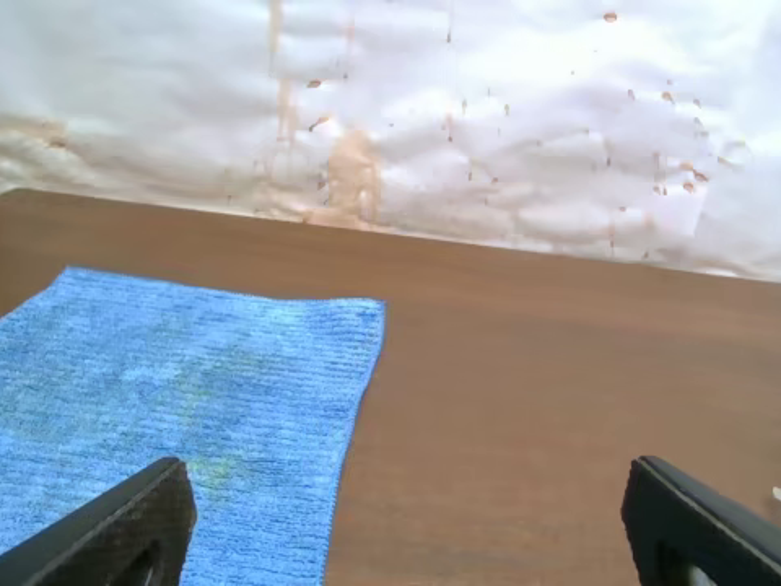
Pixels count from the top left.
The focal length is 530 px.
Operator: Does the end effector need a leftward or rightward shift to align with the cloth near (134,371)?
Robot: Left.
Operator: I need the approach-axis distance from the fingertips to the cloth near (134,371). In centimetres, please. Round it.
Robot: 22 centimetres.
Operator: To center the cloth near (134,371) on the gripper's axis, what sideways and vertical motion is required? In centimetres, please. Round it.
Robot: 20 centimetres left, then 14 centimetres down.
